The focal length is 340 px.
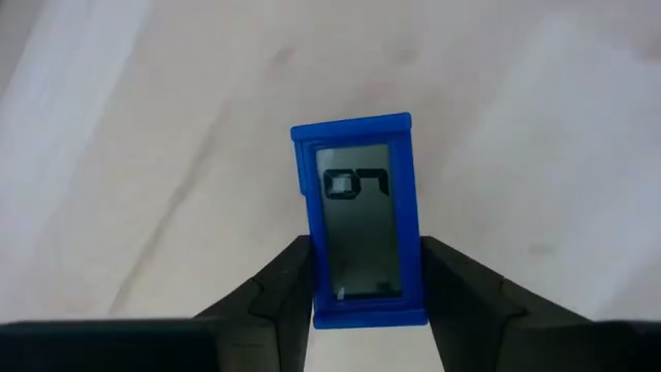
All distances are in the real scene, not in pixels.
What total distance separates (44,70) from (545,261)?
0.24m

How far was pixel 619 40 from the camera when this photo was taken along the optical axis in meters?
0.13

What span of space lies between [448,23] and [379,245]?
9.3 centimetres

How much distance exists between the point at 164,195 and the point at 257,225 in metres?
0.04

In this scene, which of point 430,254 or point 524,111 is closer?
point 430,254

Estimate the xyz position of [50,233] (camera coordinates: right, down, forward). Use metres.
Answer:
(-0.138, 0.021, 0.162)

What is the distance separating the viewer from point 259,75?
5.54 inches

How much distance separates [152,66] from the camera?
0.14 metres

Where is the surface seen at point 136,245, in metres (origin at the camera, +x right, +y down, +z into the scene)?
(-0.094, 0.027, 0.158)

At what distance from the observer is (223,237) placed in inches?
6.04

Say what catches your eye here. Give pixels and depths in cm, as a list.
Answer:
- flat blue block (359, 222): 9.8 cm

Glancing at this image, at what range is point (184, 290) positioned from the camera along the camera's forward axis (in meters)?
0.16

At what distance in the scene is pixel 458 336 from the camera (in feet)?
0.25

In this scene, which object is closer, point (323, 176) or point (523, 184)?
point (323, 176)

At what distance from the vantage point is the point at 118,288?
0.535 feet

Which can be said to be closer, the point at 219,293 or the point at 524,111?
the point at 524,111

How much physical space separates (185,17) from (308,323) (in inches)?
5.21

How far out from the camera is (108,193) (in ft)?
0.51
